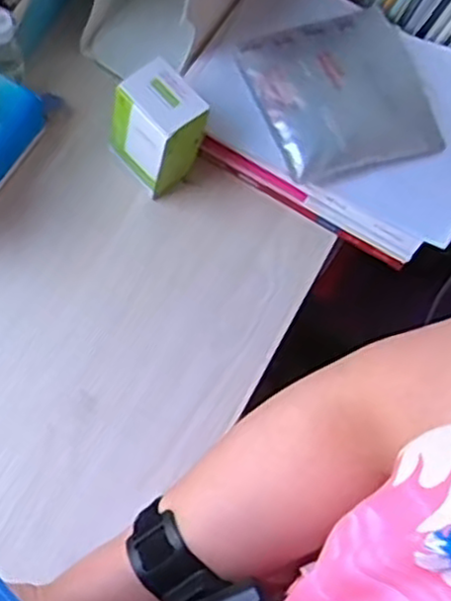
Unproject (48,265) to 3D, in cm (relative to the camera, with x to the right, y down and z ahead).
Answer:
(-18.5, -3.6, 72.8)

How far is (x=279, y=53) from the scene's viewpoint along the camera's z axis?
0.798m

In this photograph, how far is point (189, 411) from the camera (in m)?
0.709

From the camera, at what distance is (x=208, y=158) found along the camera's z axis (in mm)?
807

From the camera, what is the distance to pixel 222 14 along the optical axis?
93.3cm

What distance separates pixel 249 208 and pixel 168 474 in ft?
1.015

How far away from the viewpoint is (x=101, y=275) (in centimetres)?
73.5

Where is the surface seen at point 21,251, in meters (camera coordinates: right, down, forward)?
(-0.214, -0.051, 0.725)

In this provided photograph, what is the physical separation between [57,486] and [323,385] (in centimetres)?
35.7

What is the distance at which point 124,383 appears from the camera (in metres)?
0.705

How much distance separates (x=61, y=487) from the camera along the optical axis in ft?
2.159

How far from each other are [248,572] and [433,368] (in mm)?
157

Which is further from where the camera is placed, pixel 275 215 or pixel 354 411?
pixel 275 215

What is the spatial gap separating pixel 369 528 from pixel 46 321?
1.543ft

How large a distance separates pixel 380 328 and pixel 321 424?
66.0 centimetres

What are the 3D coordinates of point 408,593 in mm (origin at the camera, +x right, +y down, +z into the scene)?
(67, 111, 278)

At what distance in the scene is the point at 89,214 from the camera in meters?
0.752

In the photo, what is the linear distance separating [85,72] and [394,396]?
606 millimetres

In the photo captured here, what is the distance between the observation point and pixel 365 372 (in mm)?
391
